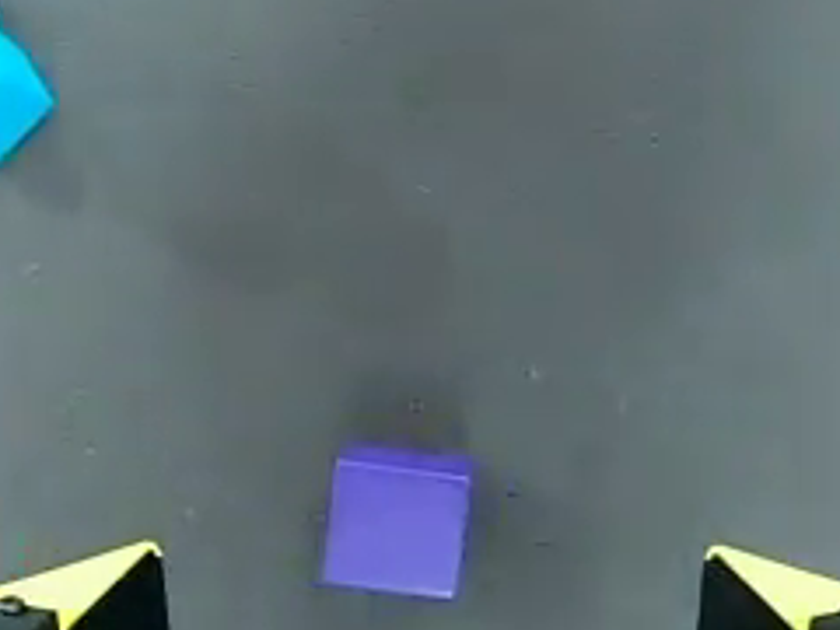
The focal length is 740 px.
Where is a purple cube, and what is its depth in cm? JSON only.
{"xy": [397, 523], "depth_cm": 15.8}
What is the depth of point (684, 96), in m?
0.195
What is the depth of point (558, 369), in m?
0.189
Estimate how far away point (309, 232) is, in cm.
19.6
